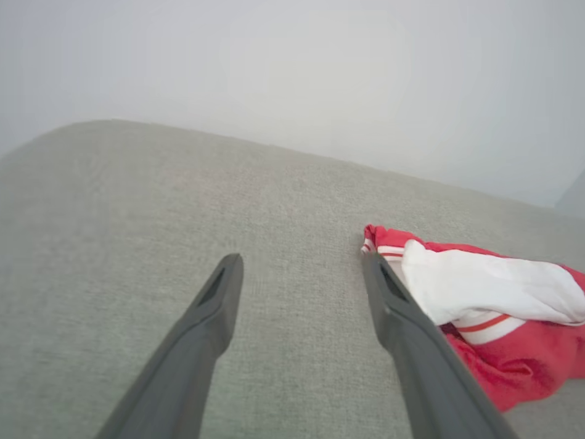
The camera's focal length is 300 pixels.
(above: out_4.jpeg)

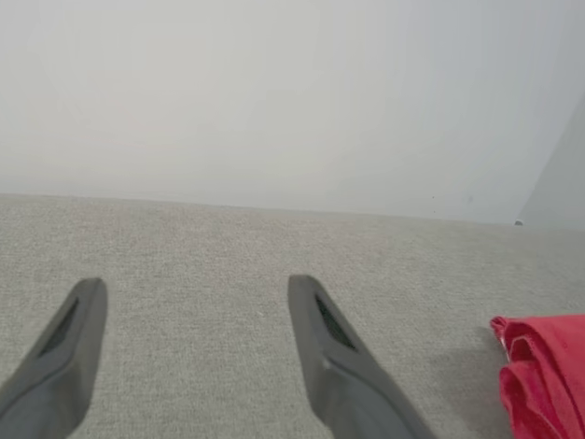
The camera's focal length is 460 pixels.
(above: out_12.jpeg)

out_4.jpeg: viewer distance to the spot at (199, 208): 28.4cm
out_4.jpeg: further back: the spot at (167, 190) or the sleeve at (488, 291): The spot at (167, 190)
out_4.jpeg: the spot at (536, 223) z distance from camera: 39.3cm
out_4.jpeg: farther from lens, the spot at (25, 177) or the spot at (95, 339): The spot at (25, 177)
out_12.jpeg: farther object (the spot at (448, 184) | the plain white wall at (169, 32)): The spot at (448, 184)
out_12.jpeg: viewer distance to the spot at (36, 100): 47.6cm
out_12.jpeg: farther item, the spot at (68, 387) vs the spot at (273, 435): The spot at (273, 435)
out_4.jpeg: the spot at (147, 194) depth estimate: 29.0cm
